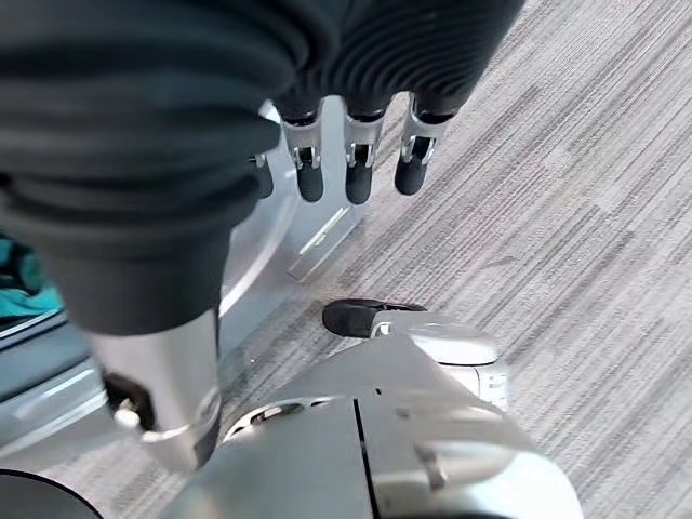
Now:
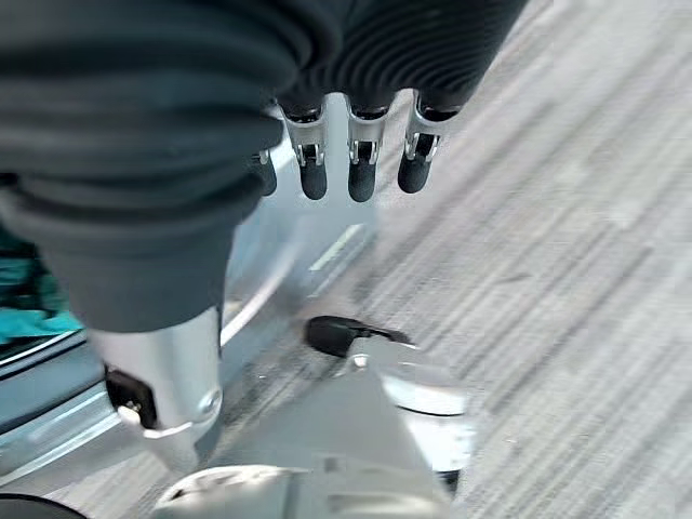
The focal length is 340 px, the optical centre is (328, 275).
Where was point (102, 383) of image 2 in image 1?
[87, 362]
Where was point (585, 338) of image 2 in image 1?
[569, 320]
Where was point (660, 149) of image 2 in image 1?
[643, 134]
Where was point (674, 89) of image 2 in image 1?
[658, 74]
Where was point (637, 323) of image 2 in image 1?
[620, 305]
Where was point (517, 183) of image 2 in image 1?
[504, 168]
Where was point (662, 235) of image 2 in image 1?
[645, 218]
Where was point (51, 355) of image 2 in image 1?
[34, 334]
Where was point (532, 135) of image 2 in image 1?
[519, 121]
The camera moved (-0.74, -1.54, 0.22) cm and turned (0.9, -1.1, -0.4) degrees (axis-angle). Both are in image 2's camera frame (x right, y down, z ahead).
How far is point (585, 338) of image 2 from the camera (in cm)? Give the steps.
Same point in image 1: (569, 320)
Lens distortion: small
With the camera's turn undone = (569, 320) rotated by (-0.9, 1.1, 0.4) degrees = (579, 328)
Parallax in y = 328 − 338 = -10 px
Pixels from centre = 328 − 275 = 53 px
Depth = (focal length × move down − pixels from centre × move ahead) ÷ parallax = (340 × (-1.54) − 53 × 0.22) ÷ (-10) = (-523.6 − 11.66) ÷ (-10) = -535.26 ÷ (-10) = 53.5 cm
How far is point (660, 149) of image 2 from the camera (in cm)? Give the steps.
Same point in image 1: (643, 134)
Lens distortion: small
With the camera's turn undone = (643, 134) rotated by (-0.9, 1.1, 0.4) degrees = (654, 140)
Parallax in y = 140 − 149 = -9 px, too small to triangulate
Estimated depth ≈ 57.2 cm
